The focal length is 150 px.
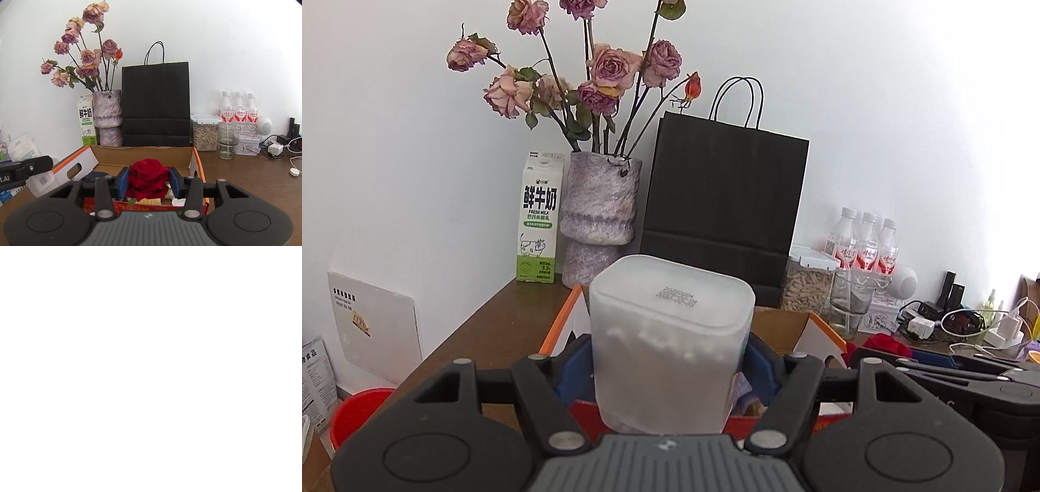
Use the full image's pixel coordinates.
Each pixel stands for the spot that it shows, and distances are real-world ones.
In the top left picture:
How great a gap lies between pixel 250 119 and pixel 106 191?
0.625 metres

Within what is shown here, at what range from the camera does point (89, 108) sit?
60.7 centimetres

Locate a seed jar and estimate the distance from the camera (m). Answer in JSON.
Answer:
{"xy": [204, 132], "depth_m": 0.511}

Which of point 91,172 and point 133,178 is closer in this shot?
point 133,178

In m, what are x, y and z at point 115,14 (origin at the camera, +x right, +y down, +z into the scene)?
(-0.170, -0.542, 0.575)

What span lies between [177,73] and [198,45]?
20.3 cm

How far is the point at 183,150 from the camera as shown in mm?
398

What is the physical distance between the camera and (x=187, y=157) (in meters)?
0.401

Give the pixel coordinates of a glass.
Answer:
(227, 141)

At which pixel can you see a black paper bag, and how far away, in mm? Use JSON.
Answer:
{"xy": [156, 105], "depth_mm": 530}

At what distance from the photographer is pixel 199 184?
0.270 feet

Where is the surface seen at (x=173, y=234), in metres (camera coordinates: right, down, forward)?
(0.008, 0.039, 0.041)

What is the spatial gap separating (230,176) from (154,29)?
63.8cm

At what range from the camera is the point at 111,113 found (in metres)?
0.564

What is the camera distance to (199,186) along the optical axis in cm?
7.9

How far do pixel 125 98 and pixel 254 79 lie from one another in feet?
1.851

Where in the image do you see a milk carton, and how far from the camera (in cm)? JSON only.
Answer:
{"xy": [86, 121], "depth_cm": 61.6}

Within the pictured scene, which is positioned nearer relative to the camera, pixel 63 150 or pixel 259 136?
pixel 259 136

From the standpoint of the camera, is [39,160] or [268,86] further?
[268,86]

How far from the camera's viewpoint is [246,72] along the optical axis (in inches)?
20.61

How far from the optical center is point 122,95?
548 millimetres
